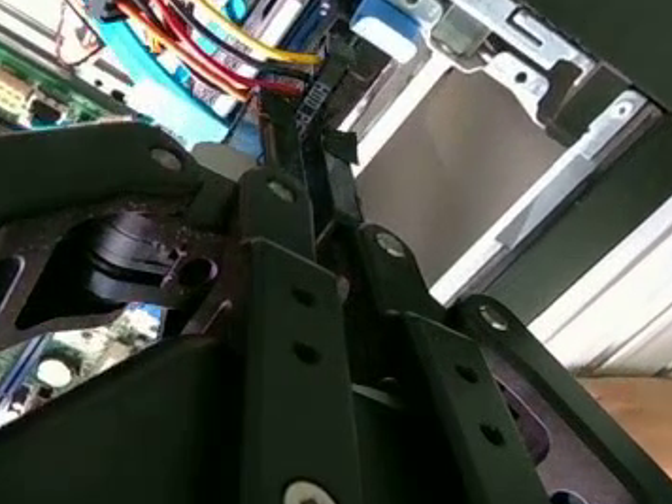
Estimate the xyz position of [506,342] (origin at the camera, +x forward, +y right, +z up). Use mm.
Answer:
(120, 26, -14)

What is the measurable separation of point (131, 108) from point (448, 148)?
0.505 ft

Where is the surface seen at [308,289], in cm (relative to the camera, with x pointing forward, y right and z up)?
(9.5, -0.4, -0.5)

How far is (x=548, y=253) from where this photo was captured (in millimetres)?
209

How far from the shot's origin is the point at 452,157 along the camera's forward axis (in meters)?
0.298

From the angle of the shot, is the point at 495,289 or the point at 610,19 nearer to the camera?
the point at 610,19

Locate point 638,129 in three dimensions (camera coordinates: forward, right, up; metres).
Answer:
(0.193, 0.075, 0.031)

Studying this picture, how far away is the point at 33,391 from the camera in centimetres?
44.0

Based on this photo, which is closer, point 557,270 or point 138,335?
point 557,270

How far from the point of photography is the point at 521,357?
0.384 ft

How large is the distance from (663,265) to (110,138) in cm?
40.4

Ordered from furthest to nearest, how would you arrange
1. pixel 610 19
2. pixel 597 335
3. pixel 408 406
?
pixel 597 335, pixel 610 19, pixel 408 406

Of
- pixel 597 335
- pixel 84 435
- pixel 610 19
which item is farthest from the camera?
pixel 597 335

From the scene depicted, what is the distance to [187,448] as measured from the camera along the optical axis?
0.242 feet

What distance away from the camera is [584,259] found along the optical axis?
0.691ft

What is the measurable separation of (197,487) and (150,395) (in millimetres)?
11

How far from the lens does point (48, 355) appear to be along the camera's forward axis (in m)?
0.428

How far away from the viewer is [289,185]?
0.415ft

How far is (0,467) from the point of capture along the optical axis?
0.061 m

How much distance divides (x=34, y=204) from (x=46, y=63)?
11.12 inches

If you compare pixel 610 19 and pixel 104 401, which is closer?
pixel 104 401

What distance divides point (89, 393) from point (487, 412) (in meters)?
0.046
